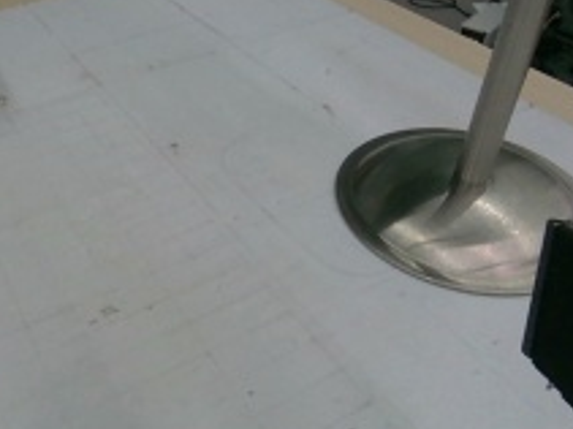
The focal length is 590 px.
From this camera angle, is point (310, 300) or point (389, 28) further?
point (389, 28)

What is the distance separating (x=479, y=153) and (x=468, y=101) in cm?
12.8

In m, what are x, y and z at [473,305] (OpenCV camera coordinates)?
(0.091, 0.045, 0.312)

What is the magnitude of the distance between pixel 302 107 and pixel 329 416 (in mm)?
248

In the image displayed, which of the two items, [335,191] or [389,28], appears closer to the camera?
[335,191]

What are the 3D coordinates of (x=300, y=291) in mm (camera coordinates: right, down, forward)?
(6, 40, 310)

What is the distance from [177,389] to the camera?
26.0 cm

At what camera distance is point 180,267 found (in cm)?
31.5

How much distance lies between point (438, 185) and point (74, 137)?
0.795 feet

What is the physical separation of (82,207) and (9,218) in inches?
1.75

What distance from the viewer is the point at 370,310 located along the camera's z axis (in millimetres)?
305

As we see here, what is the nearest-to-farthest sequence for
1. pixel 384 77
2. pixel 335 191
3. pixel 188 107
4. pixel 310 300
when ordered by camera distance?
1. pixel 310 300
2. pixel 335 191
3. pixel 188 107
4. pixel 384 77

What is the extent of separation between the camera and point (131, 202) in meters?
0.351

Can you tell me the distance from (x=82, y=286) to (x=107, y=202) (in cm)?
6.8

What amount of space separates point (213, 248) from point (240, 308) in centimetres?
4.5

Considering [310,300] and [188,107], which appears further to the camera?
[188,107]

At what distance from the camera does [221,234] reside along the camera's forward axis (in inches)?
13.27

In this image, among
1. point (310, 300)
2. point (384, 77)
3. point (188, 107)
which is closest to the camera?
point (310, 300)

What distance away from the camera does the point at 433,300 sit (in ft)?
1.027

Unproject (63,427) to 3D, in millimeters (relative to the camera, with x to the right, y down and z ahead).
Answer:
(-95, 92, 241)

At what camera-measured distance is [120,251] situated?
32.1 centimetres

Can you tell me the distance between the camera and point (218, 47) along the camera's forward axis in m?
0.509

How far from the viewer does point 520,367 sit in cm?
28.7
